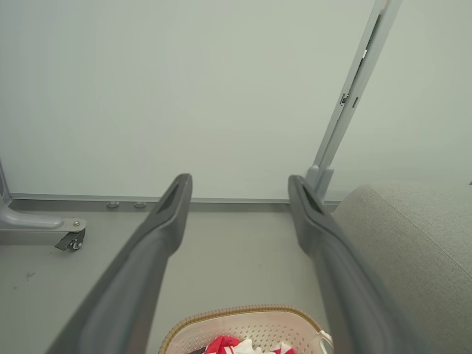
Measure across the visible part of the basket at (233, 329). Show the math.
Actual size: about 26.3 cm
Opposite edges: (170, 329), (322, 329)
Size in pixels = 322 - 170 = 152 px
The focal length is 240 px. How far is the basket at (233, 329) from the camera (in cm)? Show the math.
Distance = focal length * actual size / size in pixels = 240 * 26.3 / 152 = 41.5 cm
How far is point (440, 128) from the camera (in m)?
0.903
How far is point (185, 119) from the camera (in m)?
0.661
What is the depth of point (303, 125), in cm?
76.1
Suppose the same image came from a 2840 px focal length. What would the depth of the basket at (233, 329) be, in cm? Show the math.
Distance = focal length * actual size / size in pixels = 2840 * 26.3 / 152 = 491.4 cm
